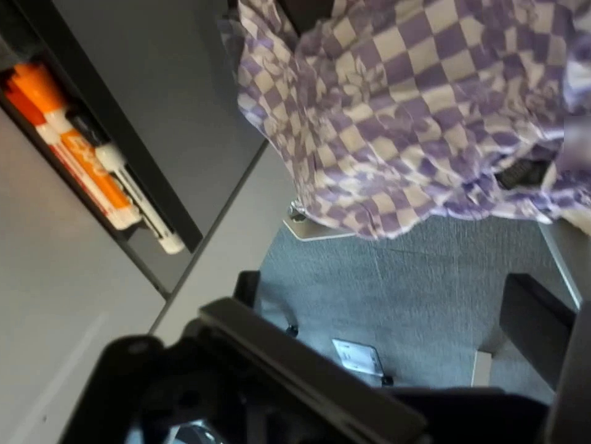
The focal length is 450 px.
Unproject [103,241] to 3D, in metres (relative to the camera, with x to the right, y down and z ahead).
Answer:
(-0.163, 0.016, 0.383)

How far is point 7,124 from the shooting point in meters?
0.307

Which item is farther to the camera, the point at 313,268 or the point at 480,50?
the point at 313,268

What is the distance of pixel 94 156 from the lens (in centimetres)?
30.6

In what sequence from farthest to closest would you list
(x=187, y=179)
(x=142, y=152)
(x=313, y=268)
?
1. (x=313, y=268)
2. (x=187, y=179)
3. (x=142, y=152)

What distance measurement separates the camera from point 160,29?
383 mm

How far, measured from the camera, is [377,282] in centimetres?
199.2

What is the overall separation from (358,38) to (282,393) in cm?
23.8

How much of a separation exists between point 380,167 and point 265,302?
2.364 meters

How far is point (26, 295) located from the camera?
0.332 meters

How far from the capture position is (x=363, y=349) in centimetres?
257.1

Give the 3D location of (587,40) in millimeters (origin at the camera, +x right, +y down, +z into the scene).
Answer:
(143, -89, 221)

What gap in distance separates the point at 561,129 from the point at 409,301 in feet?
6.076

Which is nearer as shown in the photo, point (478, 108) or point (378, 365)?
point (478, 108)

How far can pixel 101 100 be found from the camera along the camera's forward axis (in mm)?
289

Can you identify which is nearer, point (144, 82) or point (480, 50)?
point (480, 50)

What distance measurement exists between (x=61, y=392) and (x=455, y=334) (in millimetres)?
1987

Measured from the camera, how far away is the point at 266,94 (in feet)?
1.205

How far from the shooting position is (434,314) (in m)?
2.016

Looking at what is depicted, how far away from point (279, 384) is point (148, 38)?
361 mm

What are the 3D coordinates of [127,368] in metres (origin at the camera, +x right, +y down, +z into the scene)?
(-0.036, 0.031, 0.097)

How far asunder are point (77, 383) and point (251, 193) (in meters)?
0.268

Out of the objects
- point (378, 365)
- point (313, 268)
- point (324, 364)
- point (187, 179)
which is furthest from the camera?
point (378, 365)
